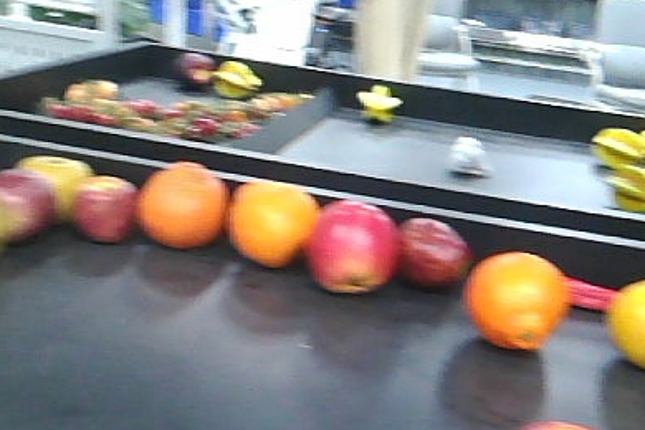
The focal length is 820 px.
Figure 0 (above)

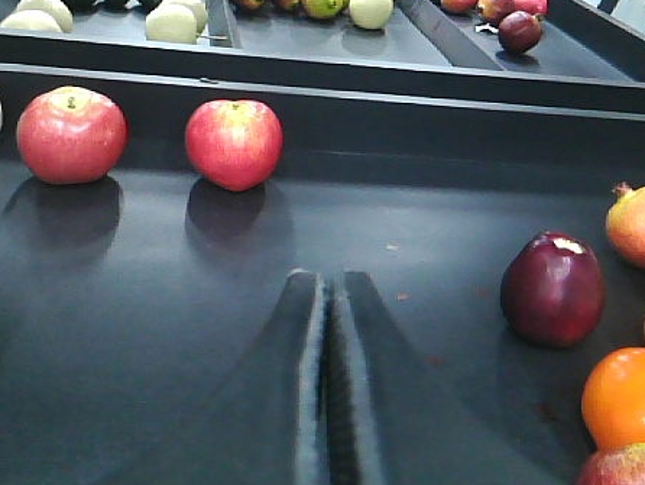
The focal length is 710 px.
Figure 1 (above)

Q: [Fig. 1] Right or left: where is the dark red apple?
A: right
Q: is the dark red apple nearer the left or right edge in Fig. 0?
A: left
